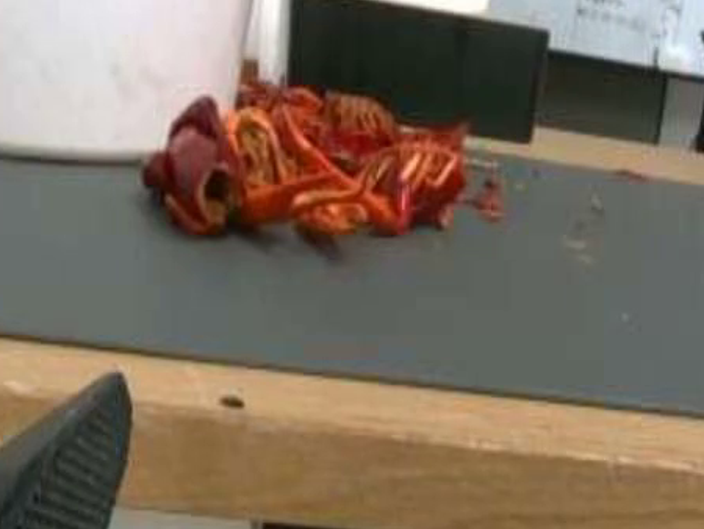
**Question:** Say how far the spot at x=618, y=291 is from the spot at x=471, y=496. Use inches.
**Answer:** 6 in

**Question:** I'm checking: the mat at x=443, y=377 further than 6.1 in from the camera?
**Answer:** Yes

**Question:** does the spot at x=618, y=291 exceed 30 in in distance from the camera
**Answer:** No

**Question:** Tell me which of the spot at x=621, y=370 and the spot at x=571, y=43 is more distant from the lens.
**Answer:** The spot at x=571, y=43

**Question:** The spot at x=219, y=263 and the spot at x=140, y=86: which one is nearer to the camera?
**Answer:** The spot at x=219, y=263

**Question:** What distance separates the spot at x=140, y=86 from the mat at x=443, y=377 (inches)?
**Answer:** 9 in

